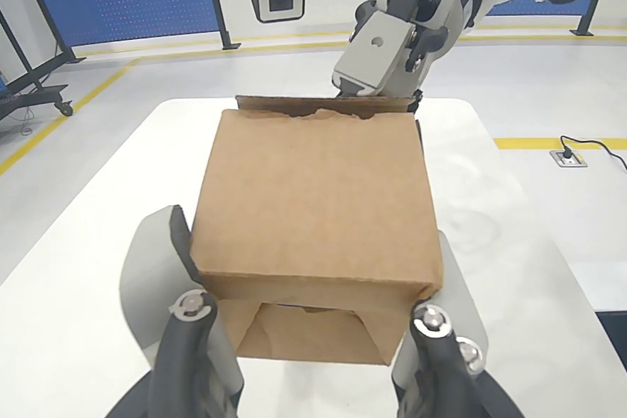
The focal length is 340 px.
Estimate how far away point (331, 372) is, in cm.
27.4
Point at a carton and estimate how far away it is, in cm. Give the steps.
Position in the image: (313, 198)
Edge pixels: (192, 223), (439, 236)
Apparent size = √((439 − 192)² + (236 − 223)²) = 247 px
Real size ≈ 7.9 cm
Distance from the camera = focal length × real size ÷ apparent size = 340 × 7.9 ÷ 247 = 10.9 cm
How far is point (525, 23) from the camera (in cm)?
263.8
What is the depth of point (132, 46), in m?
2.94
